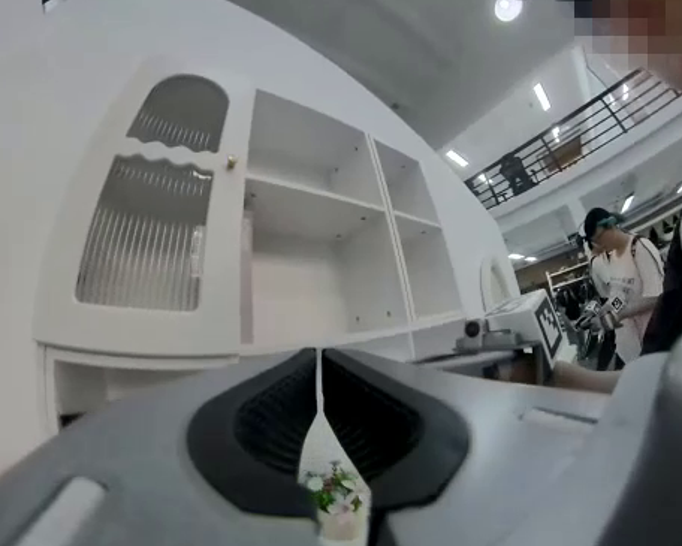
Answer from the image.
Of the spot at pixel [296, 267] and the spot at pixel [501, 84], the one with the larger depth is the spot at pixel [501, 84].
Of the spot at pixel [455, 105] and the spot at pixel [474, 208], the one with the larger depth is the spot at pixel [455, 105].
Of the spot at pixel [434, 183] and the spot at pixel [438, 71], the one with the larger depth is the spot at pixel [438, 71].
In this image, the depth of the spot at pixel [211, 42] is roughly 69cm.
